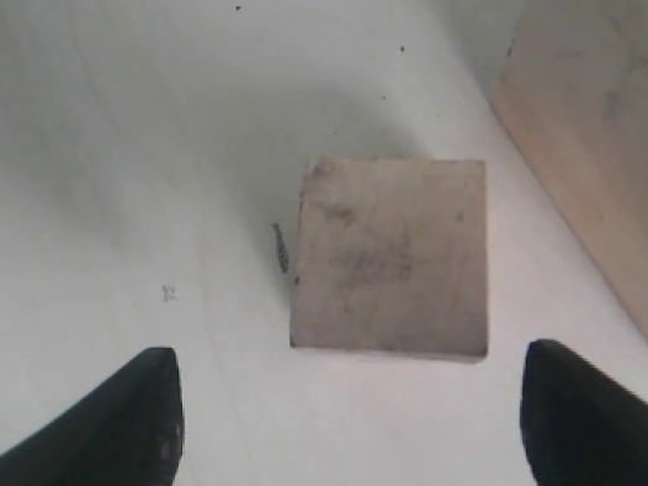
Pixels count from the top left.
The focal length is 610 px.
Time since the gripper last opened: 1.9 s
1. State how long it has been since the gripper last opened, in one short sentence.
The gripper last opened 1.9 s ago.
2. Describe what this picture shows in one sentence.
A scuffed, pinkish-brown square block sits on a marked white surface between two dark gripper fingers, with part of a larger similarly coloured object at the upper right.
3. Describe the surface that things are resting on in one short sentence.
It is a whitish surface with a few dark specks and marks.
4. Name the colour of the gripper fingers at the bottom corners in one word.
Black
5. What depth does the camera see the cube at column 393, row 255 at?
Approx. 4.8 inches
